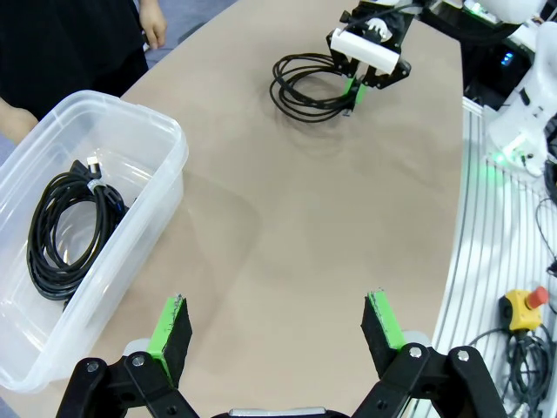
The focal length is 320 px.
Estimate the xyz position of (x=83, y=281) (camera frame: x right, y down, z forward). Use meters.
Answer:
(-0.172, 0.060, 0.238)

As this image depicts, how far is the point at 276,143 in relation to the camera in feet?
1.521

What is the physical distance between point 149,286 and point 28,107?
49.4cm

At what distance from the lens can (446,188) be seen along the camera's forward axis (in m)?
0.459

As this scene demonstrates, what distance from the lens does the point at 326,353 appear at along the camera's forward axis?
33.3 cm

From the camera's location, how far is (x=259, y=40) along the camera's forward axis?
59.4 cm

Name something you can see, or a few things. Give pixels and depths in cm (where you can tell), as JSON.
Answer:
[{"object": "clear plastic bin", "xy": [166, 131]}, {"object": "red stop button", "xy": [530, 303], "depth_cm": 44.9}]

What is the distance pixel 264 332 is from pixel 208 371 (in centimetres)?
7.7

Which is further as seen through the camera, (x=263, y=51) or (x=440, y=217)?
(x=263, y=51)

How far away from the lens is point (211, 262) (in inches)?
14.62

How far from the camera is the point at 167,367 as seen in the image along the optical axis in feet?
0.324

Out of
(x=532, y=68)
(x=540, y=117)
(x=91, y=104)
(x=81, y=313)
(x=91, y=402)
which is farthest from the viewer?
(x=540, y=117)

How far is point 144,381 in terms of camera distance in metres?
0.082

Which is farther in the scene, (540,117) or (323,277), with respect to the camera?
(540,117)

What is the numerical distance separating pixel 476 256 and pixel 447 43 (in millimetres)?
592

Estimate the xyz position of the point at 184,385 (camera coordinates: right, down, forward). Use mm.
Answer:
(-103, 188, 302)

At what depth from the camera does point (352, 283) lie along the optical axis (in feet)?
1.228

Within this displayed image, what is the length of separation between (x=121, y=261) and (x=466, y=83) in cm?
214.9
